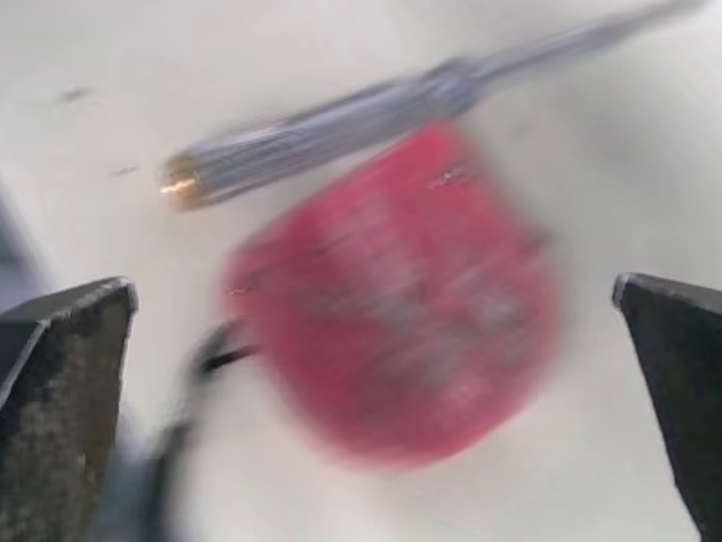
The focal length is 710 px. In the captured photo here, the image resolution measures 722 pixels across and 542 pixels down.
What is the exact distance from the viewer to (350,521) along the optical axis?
14.1 cm

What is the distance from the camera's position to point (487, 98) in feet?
0.56

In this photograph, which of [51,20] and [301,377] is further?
[51,20]

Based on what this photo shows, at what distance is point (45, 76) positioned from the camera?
0.536 ft

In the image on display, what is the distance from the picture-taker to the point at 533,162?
0.545 feet

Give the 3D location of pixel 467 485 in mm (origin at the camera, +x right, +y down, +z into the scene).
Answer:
(21, 42, 143)

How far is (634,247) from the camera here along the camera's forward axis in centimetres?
16.1

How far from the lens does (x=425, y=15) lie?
0.17 m

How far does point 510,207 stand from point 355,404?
0.06 m

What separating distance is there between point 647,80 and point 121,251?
0.13 meters

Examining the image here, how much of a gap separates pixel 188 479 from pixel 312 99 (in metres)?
0.09

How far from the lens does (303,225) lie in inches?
5.88

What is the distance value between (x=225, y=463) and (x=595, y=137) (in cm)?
11.2

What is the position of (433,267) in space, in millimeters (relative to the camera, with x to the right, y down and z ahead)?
(14, -1, 148)

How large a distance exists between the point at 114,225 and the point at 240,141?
35 mm

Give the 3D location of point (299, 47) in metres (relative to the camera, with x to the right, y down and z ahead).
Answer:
(-0.015, -0.055, 0.170)

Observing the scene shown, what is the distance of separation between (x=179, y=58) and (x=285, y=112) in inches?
1.17

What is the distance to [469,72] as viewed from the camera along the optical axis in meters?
0.17

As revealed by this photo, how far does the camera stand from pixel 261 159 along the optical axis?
0.16 m
